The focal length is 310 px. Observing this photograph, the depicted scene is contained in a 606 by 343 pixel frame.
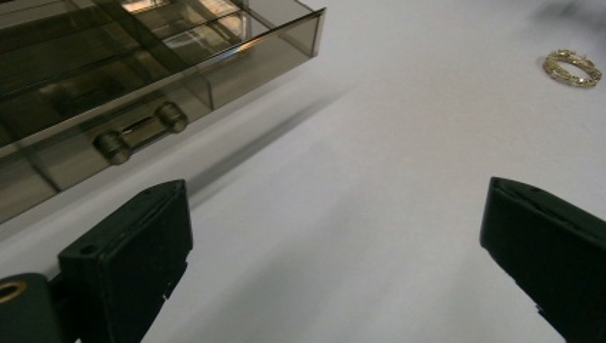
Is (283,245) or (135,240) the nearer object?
(135,240)

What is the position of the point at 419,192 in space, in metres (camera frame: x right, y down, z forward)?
(0.066, 0.012, 0.177)

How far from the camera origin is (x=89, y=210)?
0.152 metres

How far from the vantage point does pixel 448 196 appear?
177mm

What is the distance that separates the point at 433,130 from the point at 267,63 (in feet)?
0.394

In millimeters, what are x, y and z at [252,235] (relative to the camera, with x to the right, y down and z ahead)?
(-25, 31, 152)

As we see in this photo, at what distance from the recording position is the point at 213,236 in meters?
0.150

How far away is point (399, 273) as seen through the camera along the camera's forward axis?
0.482 ft

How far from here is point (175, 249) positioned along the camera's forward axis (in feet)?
0.251

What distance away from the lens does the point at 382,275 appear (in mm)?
145

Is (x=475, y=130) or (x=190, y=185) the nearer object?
(x=190, y=185)

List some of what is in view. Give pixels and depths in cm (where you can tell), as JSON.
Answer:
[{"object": "bracelet", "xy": [570, 69]}, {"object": "drawer handle", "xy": [140, 132], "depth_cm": 12.3}]

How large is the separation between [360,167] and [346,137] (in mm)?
25

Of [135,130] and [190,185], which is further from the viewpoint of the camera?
[190,185]

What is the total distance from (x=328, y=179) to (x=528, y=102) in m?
0.181

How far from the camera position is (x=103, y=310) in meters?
0.055

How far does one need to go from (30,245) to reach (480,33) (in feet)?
1.238

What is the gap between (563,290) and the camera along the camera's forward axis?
0.218ft
